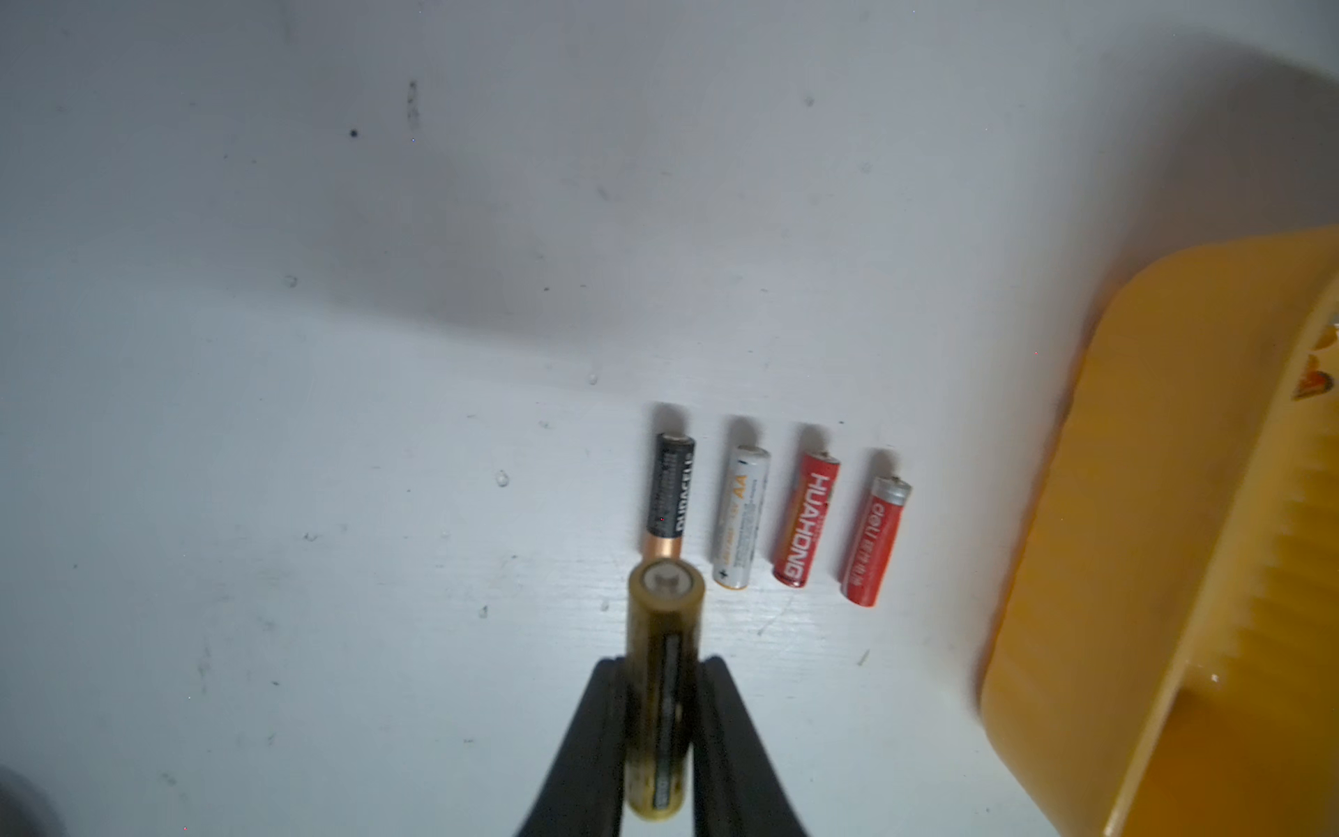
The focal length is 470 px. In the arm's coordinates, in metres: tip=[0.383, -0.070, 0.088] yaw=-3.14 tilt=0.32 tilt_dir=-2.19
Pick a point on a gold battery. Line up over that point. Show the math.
Gold battery: at (665, 631)
Where the gripper would land: (664, 676)
Error right in the image ≈ -0.002 m
Error up in the image ≈ 0.020 m
Image right, in the arm's axes = (cos(yaw), sin(yaw)) = (cos(-3.14), sin(-3.14)) = (-1.000, -0.002)
Image up, in the arm's axes = (-sin(yaw), cos(yaw)) = (0.002, -1.000)
Move = error right · image right + error up · image up = -0.002 · (-1.000, -0.002) + 0.020 · (0.002, -1.000) = (0.002, -0.020) m
New position = tip + move = (0.383, -0.070) + (0.002, -0.020) = (0.385, -0.090) m
Distance to move = √(0.002² + (-0.020)²) = 0.02010 m
Already lined up (within 0.02 m)? 0.02010 ≥ 0.02, so no
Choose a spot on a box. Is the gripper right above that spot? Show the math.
Box: at (1160, 507)
Where the gripper would land: (664, 676)
Error right in the image ≈ 0.174 m
Error up in the image ≈ 0.007 m
Image right, in the arm's axes = (cos(yaw), sin(yaw)) = (cos(-3.14), sin(-3.14)) = (-1.000, -0.002)
Image up, in the arm's axes = (-sin(yaw), cos(yaw)) = (0.002, -1.000)
Move = error right · image right + error up · image up = 0.174 · (-1.000, -0.002) + 0.007 · (0.002, -1.000) = (-0.174, -0.007) m
New position = tip + move = (0.383, -0.070) + (-0.174, -0.007) = (0.209, -0.077) m
Distance to move = √((-0.174)² + (-0.007)²) = 0.174 m
Lined up (within 0.02 m)? 0.174 ≥ 0.02, so no
